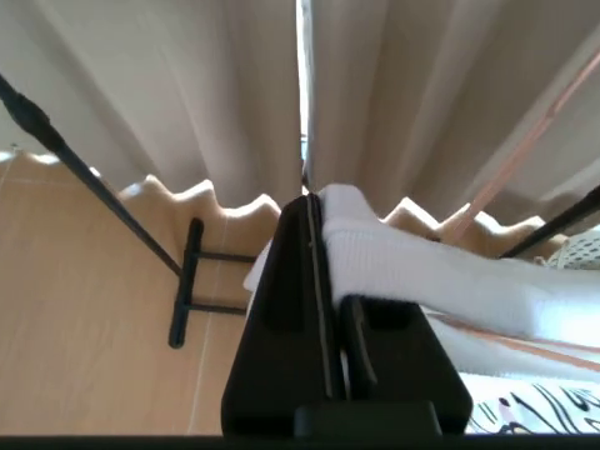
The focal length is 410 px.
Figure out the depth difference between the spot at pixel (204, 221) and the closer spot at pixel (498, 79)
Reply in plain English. 24.2 inches, approximately.
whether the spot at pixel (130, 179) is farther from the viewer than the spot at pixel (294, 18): Yes.
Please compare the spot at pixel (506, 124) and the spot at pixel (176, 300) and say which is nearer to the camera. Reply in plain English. That would be the spot at pixel (506, 124).
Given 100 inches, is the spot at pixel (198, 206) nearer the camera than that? Yes.
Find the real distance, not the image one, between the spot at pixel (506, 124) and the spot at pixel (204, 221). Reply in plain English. Around 35.0 inches, point to point.
